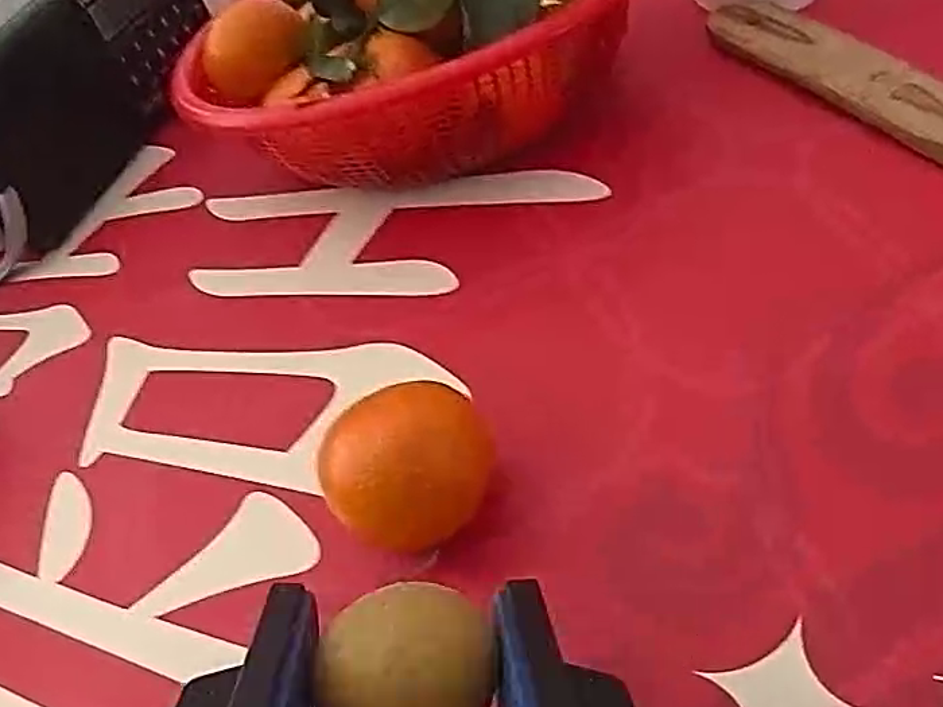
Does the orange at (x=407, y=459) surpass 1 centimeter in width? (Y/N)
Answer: Y.
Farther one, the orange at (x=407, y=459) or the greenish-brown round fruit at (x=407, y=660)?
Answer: That would be the orange.
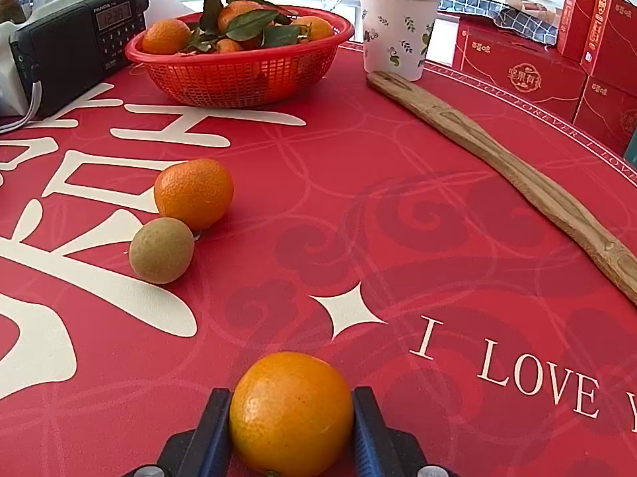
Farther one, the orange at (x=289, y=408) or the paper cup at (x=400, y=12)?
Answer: That would be the paper cup.
